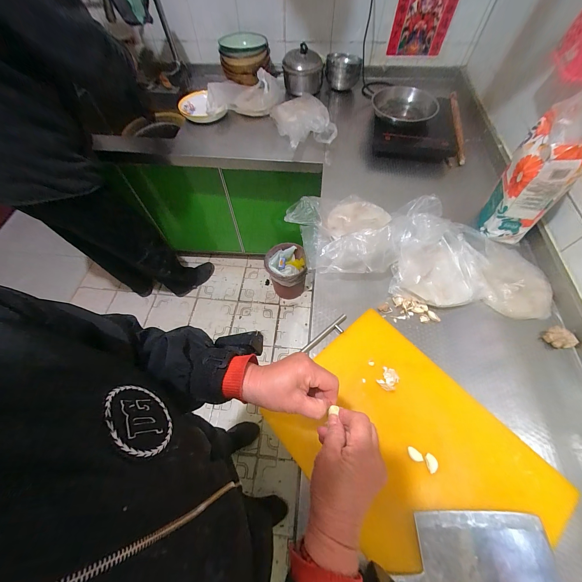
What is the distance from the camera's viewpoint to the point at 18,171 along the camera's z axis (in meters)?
0.65

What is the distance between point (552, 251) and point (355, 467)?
775 millimetres

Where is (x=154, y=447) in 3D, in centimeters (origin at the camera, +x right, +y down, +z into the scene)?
(-10.7, 12.3, 20.1)

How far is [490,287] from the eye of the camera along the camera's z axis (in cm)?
60.1

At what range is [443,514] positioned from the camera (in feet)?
1.37

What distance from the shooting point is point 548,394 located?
1.740 feet

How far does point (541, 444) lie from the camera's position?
476 millimetres

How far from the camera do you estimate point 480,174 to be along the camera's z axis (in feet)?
2.80

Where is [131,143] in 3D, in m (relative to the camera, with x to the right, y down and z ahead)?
(-0.676, -0.623, 1.082)

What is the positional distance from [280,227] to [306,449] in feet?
3.52

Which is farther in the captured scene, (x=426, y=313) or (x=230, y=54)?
(x=230, y=54)

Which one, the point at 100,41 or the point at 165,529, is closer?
the point at 165,529

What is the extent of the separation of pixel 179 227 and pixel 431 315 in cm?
134.8

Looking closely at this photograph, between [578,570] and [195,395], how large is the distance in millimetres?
646

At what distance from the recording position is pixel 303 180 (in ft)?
3.29

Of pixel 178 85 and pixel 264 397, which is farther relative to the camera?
pixel 178 85

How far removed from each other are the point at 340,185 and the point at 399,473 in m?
0.90

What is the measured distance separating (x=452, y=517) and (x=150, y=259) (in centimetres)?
124.7

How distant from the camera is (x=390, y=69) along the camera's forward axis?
1112 mm

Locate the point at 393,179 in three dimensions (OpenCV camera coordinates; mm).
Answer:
(367, -399, 916)

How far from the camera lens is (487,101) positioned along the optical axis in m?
0.96

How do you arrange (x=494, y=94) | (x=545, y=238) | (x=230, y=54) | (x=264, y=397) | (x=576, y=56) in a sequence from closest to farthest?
(x=264, y=397)
(x=576, y=56)
(x=545, y=238)
(x=494, y=94)
(x=230, y=54)

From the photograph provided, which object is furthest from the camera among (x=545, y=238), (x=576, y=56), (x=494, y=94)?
(x=494, y=94)
